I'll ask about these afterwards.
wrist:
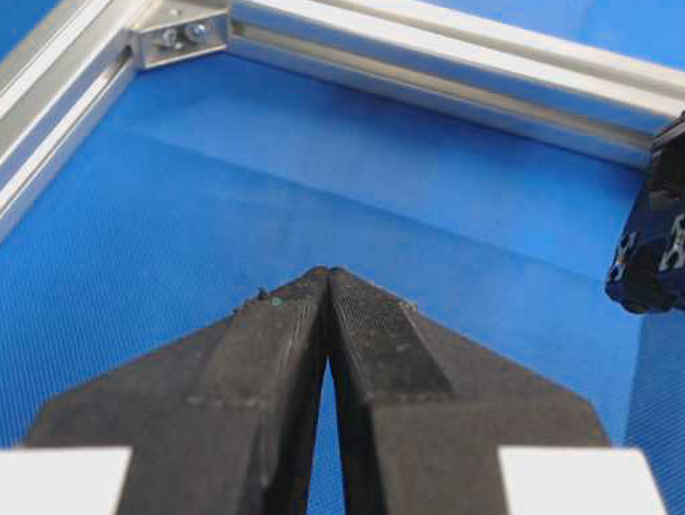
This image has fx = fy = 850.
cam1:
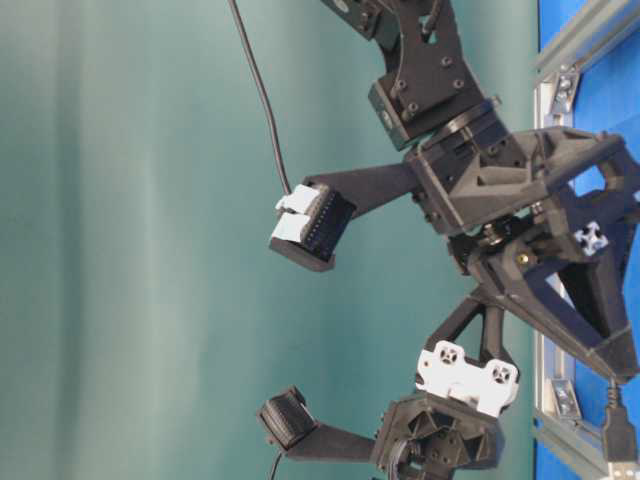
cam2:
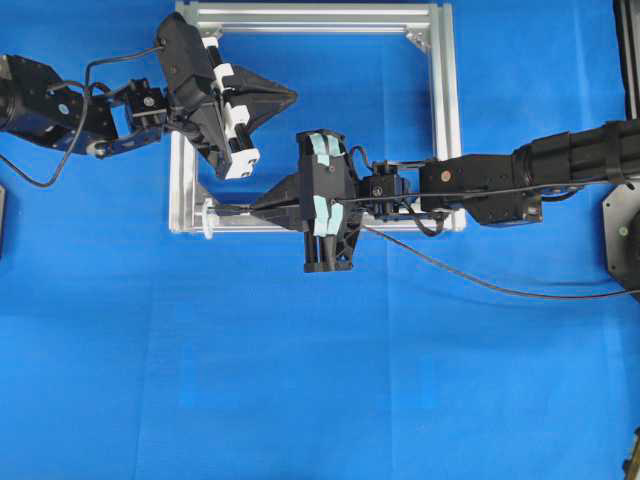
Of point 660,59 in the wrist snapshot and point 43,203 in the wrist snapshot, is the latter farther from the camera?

no

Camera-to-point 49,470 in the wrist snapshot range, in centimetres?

6.6 cm

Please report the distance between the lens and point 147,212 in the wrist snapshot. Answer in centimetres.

29.7 cm

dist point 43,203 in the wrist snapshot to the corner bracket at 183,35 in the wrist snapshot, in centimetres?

9.1 cm

